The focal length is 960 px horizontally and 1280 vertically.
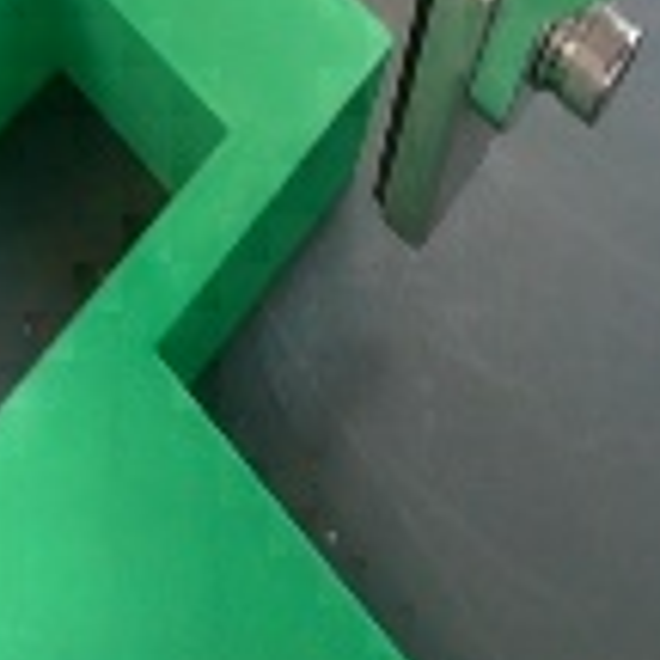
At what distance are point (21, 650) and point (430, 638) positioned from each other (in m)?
0.066

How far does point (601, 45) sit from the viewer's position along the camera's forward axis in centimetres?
12.5

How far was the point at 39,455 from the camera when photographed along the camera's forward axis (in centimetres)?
12.2

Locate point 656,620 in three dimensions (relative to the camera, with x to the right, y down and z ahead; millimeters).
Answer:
(49, 33, 163)

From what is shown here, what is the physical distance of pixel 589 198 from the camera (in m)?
0.184

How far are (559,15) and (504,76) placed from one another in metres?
0.011

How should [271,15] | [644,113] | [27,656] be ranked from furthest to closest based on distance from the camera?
1. [644,113]
2. [271,15]
3. [27,656]

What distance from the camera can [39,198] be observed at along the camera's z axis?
0.165m

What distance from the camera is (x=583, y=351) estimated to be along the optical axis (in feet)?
0.573

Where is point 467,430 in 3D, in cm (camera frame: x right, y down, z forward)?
(2.2, 1.2, 16.6)

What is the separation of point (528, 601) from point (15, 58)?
0.351 ft

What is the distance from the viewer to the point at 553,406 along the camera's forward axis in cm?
17.1

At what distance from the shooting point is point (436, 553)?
159 millimetres

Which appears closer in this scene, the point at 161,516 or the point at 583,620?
the point at 161,516

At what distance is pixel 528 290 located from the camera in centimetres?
17.6

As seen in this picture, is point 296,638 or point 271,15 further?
point 271,15

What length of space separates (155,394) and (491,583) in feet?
0.202

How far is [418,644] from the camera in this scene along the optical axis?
0.508 ft

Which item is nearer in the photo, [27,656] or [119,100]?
[27,656]

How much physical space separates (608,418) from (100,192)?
9.1 centimetres

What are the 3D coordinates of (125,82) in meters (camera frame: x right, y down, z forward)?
(-0.034, -0.031, 0.157)

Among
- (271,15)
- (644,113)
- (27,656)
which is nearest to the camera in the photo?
(27,656)
